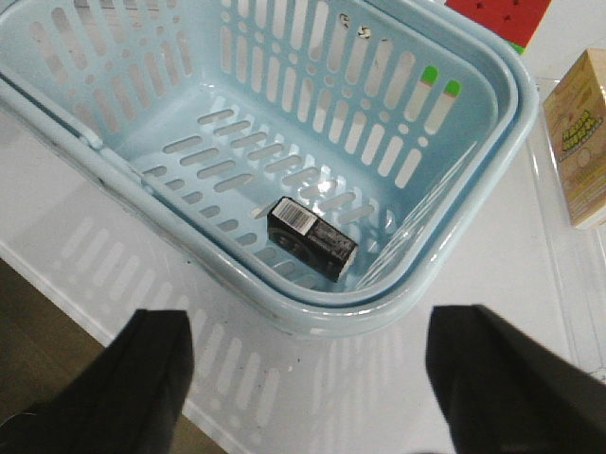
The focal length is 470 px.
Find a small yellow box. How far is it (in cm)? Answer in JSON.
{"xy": [575, 106], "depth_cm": 46.2}
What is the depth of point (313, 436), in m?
0.35
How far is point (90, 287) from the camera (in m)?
0.39
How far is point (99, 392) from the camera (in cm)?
8.0
